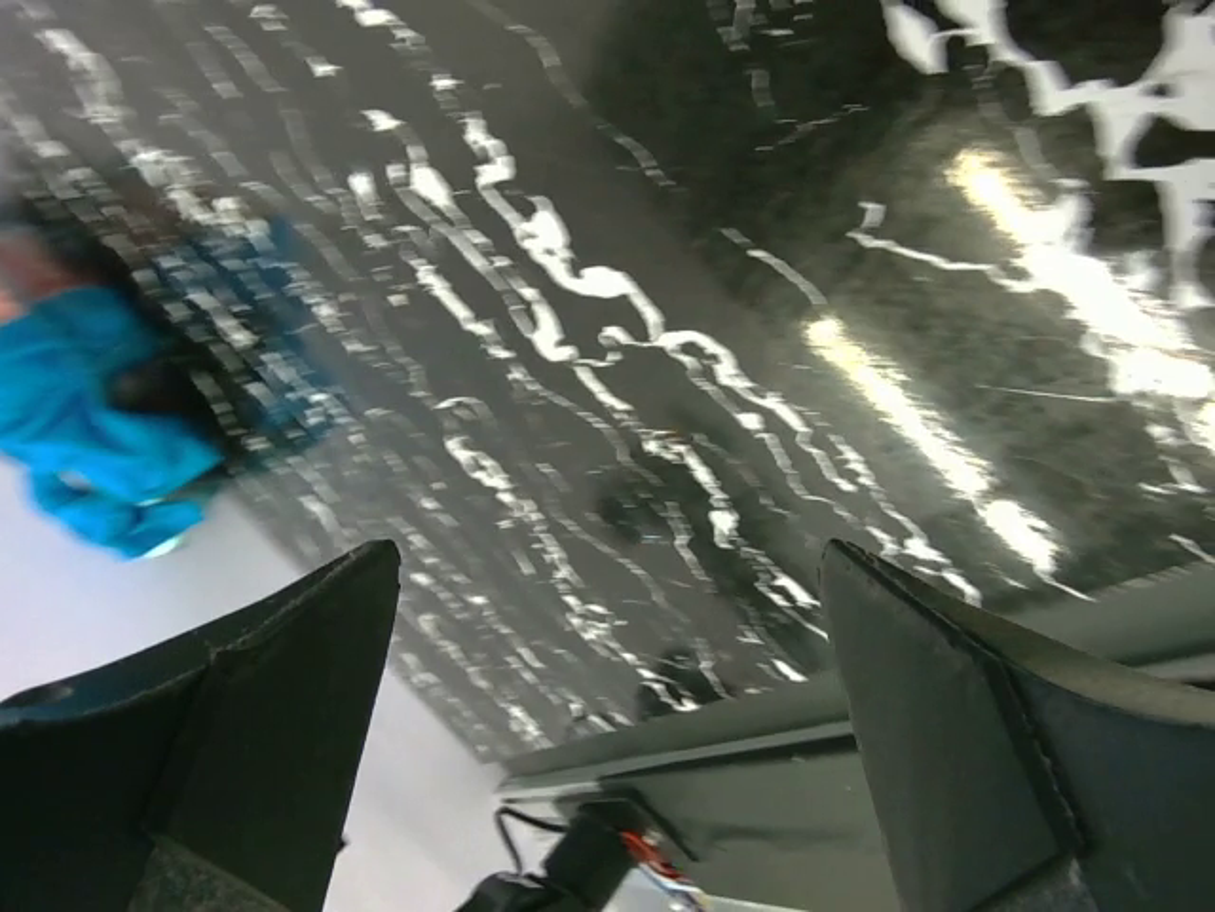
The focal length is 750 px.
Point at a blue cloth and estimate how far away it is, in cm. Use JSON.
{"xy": [78, 337], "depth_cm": 59.2}
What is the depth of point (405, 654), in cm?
76.2
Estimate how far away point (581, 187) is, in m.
0.242
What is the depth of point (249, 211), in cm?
40.2
